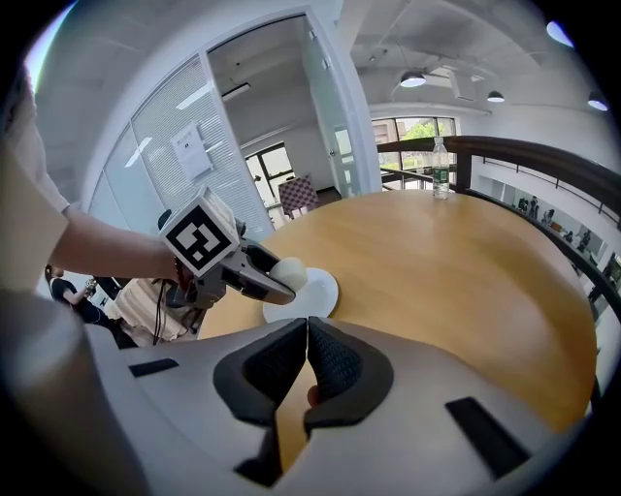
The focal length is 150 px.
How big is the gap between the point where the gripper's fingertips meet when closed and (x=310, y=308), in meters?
0.152

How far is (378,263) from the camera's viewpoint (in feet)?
0.964

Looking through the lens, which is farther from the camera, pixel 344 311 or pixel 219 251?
pixel 344 311

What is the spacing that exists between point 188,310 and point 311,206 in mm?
2596

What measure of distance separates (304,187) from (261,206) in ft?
5.253

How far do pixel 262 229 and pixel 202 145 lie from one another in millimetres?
931

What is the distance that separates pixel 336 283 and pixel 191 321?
1860mm

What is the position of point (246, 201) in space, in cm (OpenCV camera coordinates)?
(-56.0, -38.7, 121.0)

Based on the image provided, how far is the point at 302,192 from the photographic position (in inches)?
105.20

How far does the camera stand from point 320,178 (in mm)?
3923

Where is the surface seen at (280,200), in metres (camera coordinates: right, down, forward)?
(-0.567, -0.862, 2.732)

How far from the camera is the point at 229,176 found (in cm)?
109.7

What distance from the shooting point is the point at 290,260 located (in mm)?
243

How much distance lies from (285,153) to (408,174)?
3693mm

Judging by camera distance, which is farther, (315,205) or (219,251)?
(315,205)

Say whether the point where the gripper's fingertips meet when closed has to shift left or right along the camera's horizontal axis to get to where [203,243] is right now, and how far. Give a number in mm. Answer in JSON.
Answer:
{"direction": "left", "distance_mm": 101}

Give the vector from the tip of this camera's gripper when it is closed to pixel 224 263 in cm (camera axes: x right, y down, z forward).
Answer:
(-9.0, -3.1, 4.5)

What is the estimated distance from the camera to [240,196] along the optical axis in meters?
1.188

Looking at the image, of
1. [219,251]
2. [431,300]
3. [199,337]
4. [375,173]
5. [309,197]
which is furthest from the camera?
[309,197]

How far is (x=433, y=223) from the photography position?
0.340 m

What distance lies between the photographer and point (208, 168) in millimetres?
1037

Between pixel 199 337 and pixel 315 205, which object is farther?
pixel 315 205

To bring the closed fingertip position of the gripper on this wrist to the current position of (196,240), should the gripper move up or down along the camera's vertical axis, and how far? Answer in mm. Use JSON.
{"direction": "up", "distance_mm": 57}

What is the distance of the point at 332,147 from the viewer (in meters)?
1.699

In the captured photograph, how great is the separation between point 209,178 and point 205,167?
109 mm

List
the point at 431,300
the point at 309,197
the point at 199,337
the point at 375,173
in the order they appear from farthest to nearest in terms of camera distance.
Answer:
the point at 309,197 > the point at 375,173 > the point at 199,337 > the point at 431,300

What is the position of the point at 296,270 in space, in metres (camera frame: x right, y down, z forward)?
(-0.021, 0.041, 0.224)
